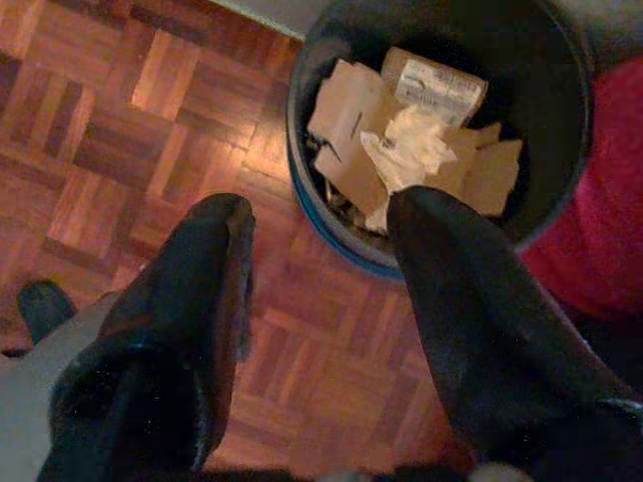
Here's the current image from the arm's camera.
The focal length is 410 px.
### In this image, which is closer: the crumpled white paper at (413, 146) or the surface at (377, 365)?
the crumpled white paper at (413, 146)

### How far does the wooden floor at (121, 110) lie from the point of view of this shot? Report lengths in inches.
25.6 inches

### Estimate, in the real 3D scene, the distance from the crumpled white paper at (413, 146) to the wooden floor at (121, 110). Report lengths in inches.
18.5 inches

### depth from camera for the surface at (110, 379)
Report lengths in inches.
2.5 inches

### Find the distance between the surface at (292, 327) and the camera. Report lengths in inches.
27.2 inches

